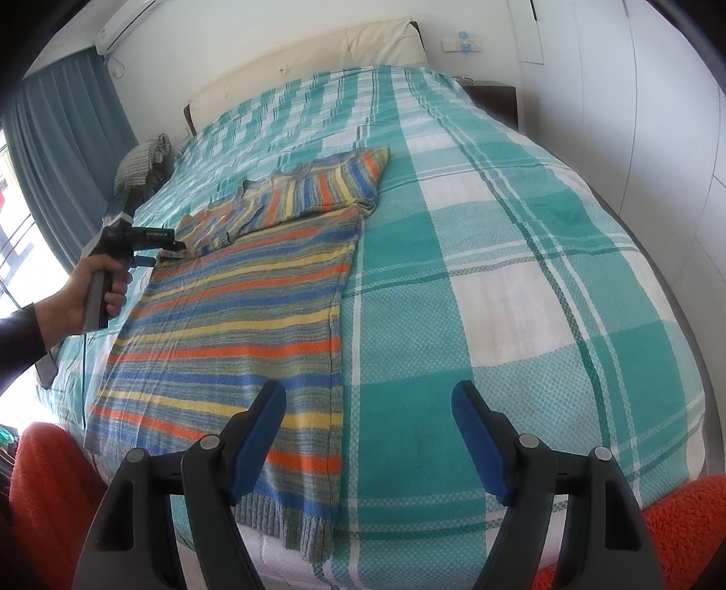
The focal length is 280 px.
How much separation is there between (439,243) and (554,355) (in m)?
0.138

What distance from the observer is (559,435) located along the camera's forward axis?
11.8cm

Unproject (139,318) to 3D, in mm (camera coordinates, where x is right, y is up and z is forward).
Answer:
(-333, -10, 307)

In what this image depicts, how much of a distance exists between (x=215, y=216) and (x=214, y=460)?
1.680 feet

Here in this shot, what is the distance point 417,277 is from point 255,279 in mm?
164

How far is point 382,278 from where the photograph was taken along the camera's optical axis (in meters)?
0.228

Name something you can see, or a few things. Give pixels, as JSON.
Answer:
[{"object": "dark sleeve", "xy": [18, 343]}]

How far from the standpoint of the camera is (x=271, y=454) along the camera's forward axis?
0.153 meters

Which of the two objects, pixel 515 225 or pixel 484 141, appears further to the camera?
pixel 484 141

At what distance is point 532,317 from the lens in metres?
0.167

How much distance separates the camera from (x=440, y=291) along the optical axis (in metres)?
0.203

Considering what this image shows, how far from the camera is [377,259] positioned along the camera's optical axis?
246 millimetres

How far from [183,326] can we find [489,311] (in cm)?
29.7

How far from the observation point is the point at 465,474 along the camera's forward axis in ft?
0.414

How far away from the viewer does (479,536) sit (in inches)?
4.11

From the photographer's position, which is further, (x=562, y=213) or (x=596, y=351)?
(x=562, y=213)

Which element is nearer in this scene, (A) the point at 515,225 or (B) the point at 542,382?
(B) the point at 542,382

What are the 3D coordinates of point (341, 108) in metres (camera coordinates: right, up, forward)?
(-0.105, 0.837, 0.929)
